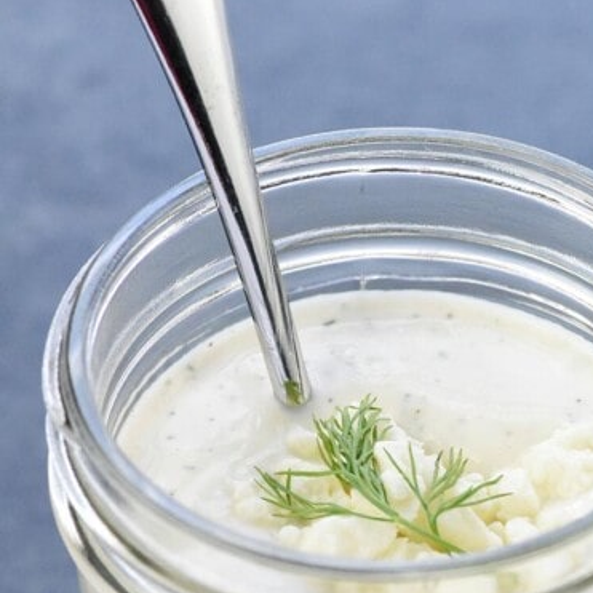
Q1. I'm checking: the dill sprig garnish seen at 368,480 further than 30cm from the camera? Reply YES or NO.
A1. YES

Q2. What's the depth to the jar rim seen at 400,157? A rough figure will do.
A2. The jar rim seen at 400,157 sits about 43cm away.

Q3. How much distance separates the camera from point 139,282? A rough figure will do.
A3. Roughly 42cm.

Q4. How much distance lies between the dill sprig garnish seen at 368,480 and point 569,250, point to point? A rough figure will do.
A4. Best guess: 6cm.

